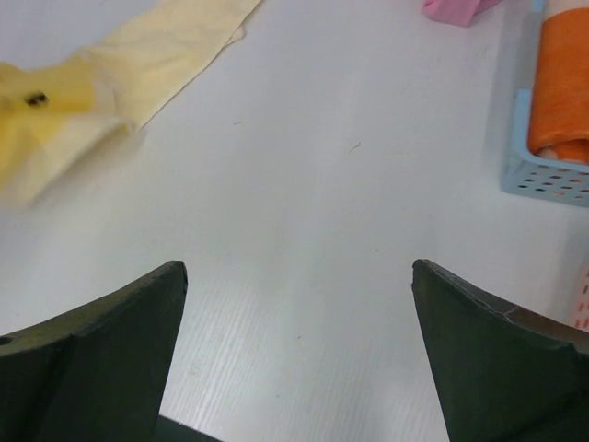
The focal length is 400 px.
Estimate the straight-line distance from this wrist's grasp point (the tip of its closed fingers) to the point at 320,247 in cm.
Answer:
24.1

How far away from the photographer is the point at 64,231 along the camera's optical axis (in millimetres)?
444

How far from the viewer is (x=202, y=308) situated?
1.280 ft

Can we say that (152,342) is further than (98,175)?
No

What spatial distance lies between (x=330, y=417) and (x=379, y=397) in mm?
46

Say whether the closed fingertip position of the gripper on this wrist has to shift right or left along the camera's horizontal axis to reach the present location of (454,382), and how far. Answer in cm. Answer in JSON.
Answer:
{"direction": "right", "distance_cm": 4.3}

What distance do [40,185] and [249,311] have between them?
0.879 feet

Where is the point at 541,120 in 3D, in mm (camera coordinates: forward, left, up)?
(303, -192, 78)

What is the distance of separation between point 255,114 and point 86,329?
0.393 meters

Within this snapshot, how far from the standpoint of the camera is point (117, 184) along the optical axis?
0.451m

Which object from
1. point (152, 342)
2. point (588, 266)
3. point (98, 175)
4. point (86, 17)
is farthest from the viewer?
point (86, 17)

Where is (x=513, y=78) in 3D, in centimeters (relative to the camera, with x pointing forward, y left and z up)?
(41.0, -23.0, 14.9)

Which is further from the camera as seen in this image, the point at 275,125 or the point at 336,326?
the point at 275,125

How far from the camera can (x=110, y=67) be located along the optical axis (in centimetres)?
50.8

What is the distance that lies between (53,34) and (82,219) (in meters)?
0.288

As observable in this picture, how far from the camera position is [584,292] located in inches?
12.53

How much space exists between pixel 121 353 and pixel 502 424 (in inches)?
3.44

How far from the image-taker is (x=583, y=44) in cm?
30.9

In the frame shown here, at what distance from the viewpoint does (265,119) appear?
0.446 metres

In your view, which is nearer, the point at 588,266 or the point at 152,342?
the point at 152,342

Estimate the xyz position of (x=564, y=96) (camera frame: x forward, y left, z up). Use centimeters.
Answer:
(29.9, -20.7, 9.6)

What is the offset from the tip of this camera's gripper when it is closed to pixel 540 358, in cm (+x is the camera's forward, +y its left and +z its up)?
(-8.1, -4.2, -0.7)

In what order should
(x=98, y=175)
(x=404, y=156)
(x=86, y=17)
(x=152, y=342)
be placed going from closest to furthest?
1. (x=152, y=342)
2. (x=404, y=156)
3. (x=98, y=175)
4. (x=86, y=17)

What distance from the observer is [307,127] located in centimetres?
43.3

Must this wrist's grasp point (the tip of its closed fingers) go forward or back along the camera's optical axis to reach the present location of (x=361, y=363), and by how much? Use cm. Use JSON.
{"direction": "forward", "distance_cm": 20.0}

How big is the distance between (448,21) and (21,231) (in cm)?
53.7

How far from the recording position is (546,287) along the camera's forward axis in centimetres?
34.2
